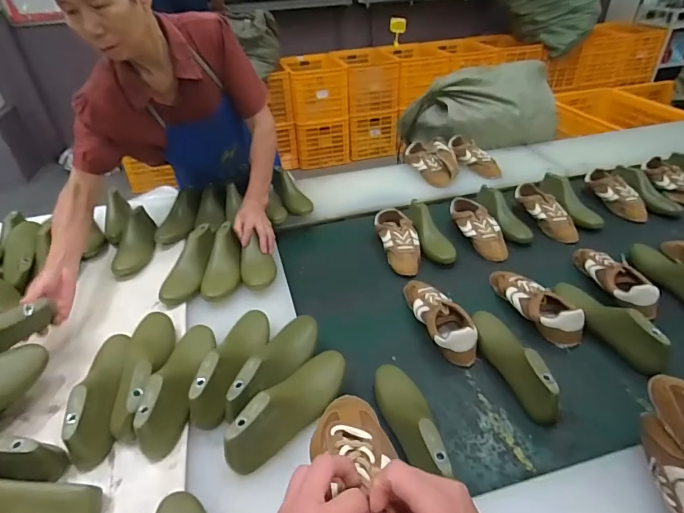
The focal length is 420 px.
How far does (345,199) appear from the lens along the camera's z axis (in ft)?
4.228

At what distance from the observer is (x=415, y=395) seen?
0.736m

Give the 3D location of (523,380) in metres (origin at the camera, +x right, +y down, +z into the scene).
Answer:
(0.320, 0.219, 0.752)

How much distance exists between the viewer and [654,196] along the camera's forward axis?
1.298 metres

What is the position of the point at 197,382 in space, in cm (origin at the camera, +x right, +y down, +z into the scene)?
(-23.0, 20.1, 67.0)

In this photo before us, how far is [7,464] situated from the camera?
1.931ft

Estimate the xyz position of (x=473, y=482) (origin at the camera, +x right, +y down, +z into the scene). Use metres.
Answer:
(0.213, 0.365, 0.689)

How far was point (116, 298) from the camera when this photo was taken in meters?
0.984

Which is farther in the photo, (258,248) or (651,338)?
(258,248)

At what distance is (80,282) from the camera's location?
1.022 meters

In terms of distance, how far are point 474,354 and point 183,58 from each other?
0.892m

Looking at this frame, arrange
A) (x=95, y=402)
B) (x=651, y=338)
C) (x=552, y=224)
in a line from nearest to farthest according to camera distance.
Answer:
(x=95, y=402)
(x=651, y=338)
(x=552, y=224)

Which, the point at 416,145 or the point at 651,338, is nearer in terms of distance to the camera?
the point at 651,338

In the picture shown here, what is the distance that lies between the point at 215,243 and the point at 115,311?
27.0cm

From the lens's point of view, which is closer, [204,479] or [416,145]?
[204,479]

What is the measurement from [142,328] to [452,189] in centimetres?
100.2

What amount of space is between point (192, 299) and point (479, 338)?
627 millimetres

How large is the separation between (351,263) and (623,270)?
2.076 feet

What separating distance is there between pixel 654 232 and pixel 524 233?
1.410ft

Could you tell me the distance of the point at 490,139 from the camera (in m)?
1.619

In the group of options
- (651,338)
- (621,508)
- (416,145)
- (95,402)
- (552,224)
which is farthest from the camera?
(416,145)

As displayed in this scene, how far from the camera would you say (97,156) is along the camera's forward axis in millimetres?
997

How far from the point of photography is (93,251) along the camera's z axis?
3.642 feet
